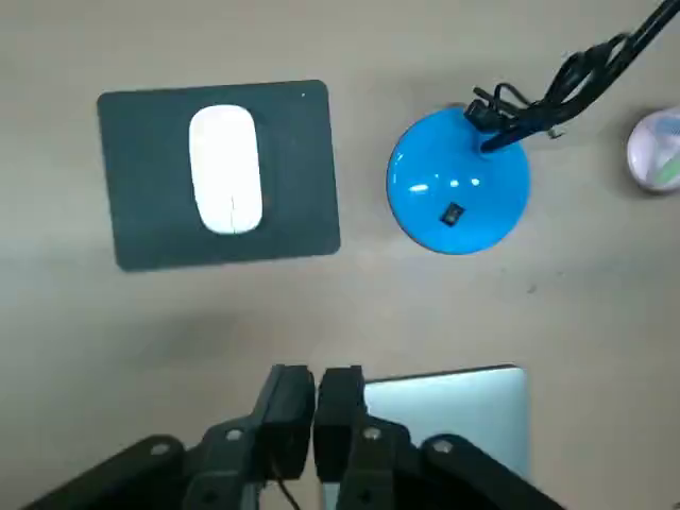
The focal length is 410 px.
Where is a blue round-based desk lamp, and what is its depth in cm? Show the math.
Position in the image: (457, 197)
Opposite edges: (395, 148), (515, 222)
Apparent span = sqrt((515 - 395)**2 + (222 - 148)**2) = 141 px
Real span ~ 13.7 cm
Depth = focal length * real span / apparent span = 410 * 13.7 / 141 = 39.8 cm
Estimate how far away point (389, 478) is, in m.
0.082
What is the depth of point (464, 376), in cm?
41.1
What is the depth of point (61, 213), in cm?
36.8
